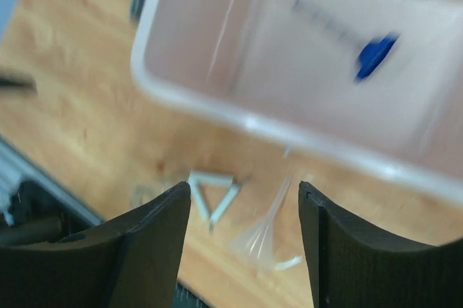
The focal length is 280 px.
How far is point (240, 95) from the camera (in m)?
0.341
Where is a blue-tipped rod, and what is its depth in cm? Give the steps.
Pixel: (374, 54)
Edges: (363, 47), (381, 61)
Size in the image = √((381 - 363)² + (61 - 47)²) = 23 px
Real size ≈ 2.4 cm
Depth = focal length · real size / size in the image = 280 · 2.4 / 23 = 29.2 cm
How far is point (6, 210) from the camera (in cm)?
43.2
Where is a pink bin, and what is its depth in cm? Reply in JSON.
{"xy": [255, 122], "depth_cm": 19.4}
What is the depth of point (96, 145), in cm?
39.9
